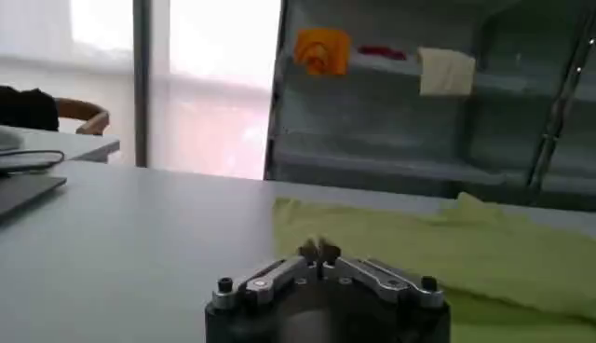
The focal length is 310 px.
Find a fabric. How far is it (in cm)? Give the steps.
Pixel: (321, 49)
Opposite edges: (294, 49), (348, 53)
Size in pixels = √((348 − 294)² + (53 − 49)²) = 54 px
Physical size ≈ 18.1 cm
Depth = focal length × physical size / size in pixels = 310 × 18.1 / 54 = 103.9 cm
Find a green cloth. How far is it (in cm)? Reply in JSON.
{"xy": [512, 267], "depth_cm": 37.1}
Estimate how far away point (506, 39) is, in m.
1.287
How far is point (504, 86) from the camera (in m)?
1.126
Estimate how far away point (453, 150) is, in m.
1.528
